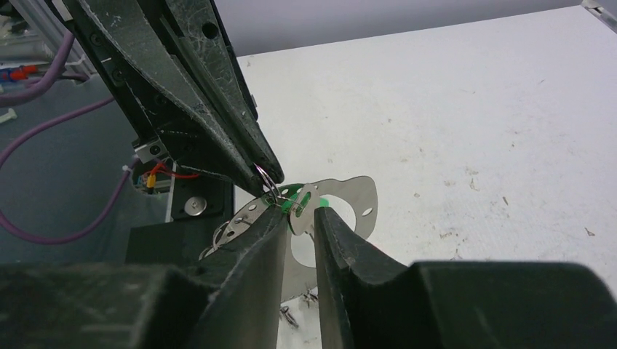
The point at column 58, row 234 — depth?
0.421 m
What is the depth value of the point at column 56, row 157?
0.503 m
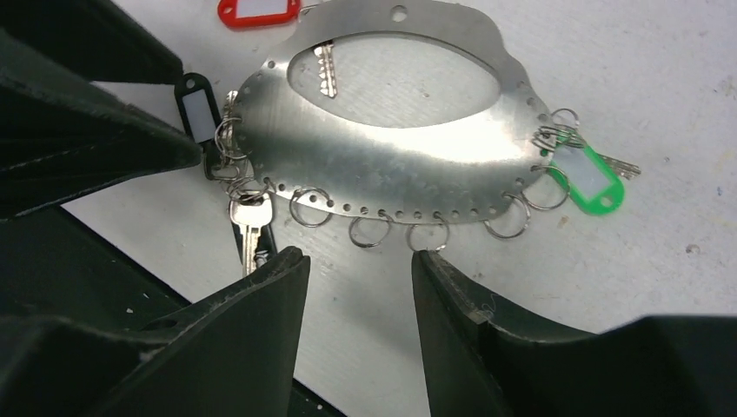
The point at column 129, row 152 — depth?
0.147 m
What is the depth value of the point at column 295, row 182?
0.212 m
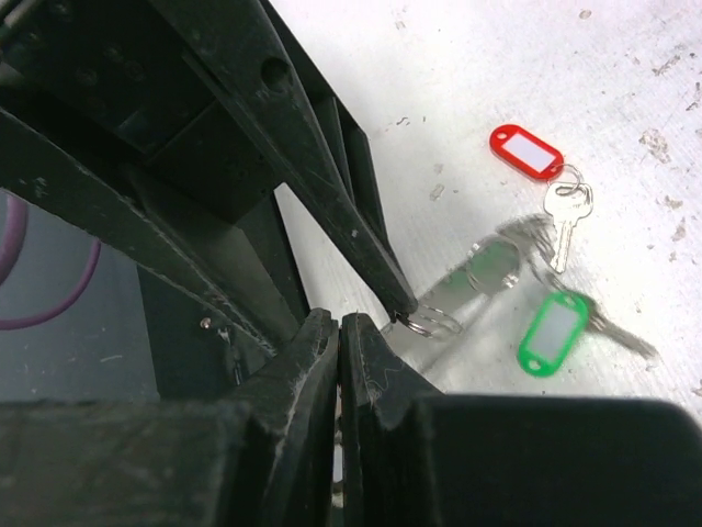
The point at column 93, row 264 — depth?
0.423 m
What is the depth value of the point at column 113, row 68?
0.129 m
